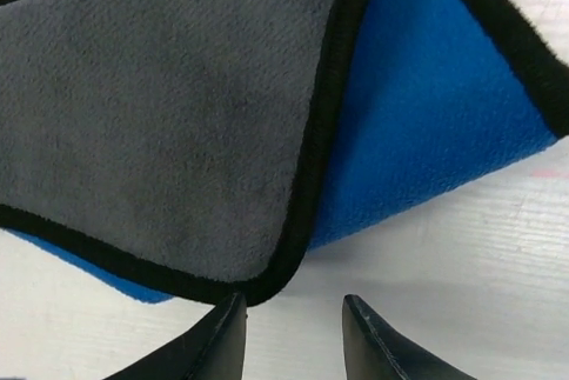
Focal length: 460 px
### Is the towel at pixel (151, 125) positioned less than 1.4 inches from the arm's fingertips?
No

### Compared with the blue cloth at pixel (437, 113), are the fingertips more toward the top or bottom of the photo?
Bottom

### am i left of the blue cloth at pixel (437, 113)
Yes

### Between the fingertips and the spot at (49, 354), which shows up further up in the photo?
The fingertips

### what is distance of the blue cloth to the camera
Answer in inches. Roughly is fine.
5 inches

